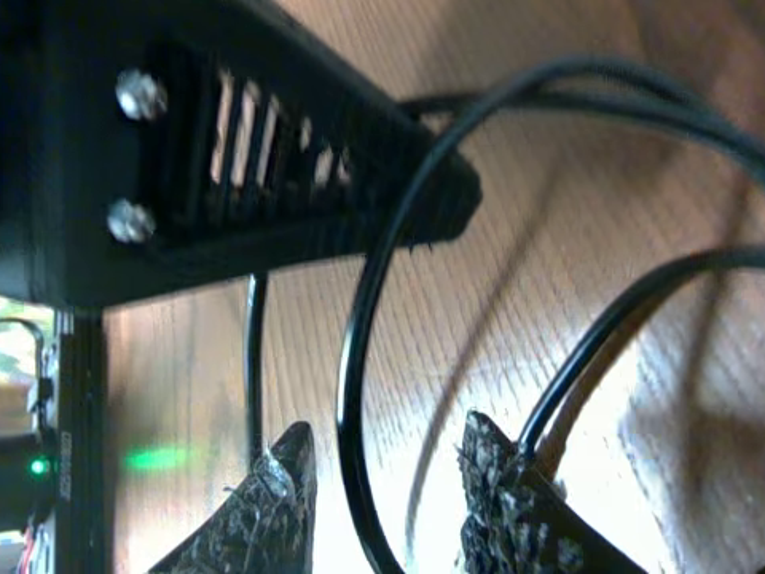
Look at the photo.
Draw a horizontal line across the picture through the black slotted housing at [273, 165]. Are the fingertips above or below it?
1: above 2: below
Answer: 2
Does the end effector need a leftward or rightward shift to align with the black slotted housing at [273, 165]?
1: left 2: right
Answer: 1
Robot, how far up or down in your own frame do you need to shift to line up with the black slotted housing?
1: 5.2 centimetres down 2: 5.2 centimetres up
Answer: 2
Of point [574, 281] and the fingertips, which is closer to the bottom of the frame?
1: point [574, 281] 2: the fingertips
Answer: 2
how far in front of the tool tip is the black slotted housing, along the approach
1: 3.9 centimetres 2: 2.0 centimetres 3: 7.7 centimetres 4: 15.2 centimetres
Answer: 2
